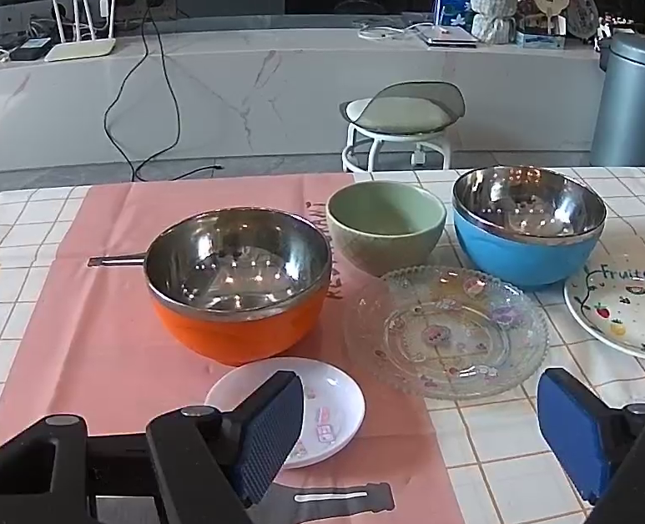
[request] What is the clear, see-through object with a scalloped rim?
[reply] A glass plate
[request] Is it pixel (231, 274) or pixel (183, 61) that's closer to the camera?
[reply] pixel (231, 274)
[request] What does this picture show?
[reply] A robot gripper reaches over a table set with several bowls and plates, with a small stool and a marble-look surface behind it.
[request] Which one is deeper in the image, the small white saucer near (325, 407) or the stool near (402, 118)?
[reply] the stool
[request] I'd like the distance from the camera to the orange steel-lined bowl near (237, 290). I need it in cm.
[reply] 42.9 cm
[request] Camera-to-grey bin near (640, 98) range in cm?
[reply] 145.7 cm
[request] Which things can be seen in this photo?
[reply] Bowls, plates, pink mat, tiled-pattern tablecloth, stool, bin, cables, gripper
